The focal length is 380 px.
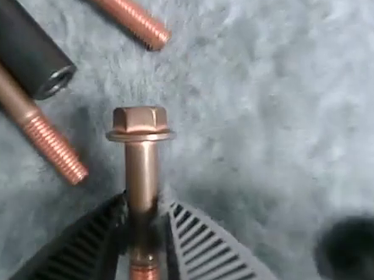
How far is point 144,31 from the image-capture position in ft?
0.427

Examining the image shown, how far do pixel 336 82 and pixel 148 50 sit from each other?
2.69 inches

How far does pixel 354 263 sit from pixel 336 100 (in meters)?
0.076

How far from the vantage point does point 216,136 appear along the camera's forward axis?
139 mm

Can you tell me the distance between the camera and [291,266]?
0.143 meters

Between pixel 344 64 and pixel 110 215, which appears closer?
pixel 110 215

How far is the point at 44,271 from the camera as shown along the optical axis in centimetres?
8.8

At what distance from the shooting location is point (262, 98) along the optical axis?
0.461 ft

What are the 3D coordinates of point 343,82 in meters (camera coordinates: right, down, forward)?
(0.056, -0.021, 0.143)

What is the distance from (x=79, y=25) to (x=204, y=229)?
0.083m

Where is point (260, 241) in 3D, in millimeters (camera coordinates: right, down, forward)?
(27, 37, 141)

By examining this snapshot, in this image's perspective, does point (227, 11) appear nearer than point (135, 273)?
No

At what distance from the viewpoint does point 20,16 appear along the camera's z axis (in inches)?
4.71

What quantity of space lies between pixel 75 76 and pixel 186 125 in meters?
0.043

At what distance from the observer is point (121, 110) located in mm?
109

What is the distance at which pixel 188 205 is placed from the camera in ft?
0.375

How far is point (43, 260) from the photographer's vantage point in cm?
9.2

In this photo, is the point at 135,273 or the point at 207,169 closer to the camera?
the point at 135,273

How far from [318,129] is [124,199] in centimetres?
7.5

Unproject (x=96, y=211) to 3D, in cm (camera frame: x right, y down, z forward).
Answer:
(-2.7, 2.2, 11.4)

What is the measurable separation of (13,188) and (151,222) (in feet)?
0.184
